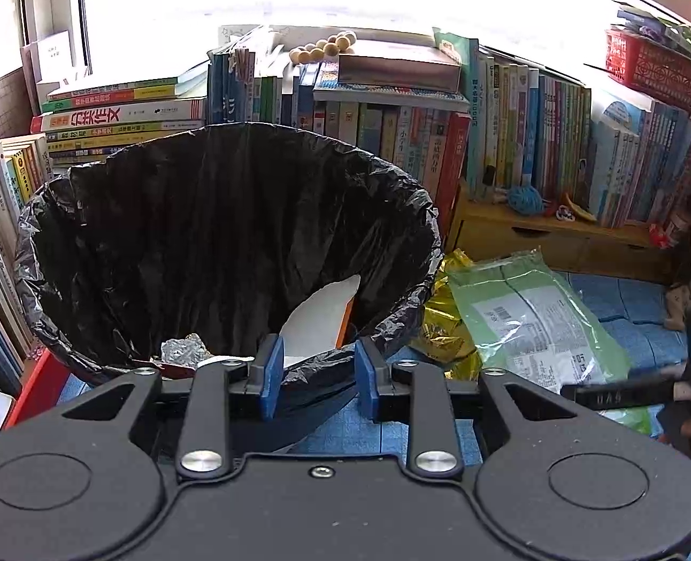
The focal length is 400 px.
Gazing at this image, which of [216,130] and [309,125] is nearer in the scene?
[216,130]

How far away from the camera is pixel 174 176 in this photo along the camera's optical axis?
0.333m

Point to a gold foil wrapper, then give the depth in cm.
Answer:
(442, 324), 46.3 cm

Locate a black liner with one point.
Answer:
(217, 233)

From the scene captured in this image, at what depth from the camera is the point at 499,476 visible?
57mm

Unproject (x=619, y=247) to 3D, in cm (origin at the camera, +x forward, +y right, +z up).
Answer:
(57.1, 47.5, 4.7)

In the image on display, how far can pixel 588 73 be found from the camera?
0.495 metres

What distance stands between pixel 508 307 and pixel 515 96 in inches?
11.77

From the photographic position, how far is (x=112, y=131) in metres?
0.438

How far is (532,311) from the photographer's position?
1.465 feet

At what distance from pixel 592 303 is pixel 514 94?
1.118ft

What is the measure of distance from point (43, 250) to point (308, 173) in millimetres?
228

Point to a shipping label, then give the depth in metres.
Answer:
(533, 319), 0.439 metres

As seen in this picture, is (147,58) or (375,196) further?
(147,58)

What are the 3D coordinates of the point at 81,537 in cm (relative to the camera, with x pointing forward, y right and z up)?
(3.8, -3.5, -3.7)

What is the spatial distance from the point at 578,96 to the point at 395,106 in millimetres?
294

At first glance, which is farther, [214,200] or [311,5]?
[311,5]

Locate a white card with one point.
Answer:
[324, 313]

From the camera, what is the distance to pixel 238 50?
39.3 cm

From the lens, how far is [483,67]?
0.468m

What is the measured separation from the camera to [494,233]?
0.568 m
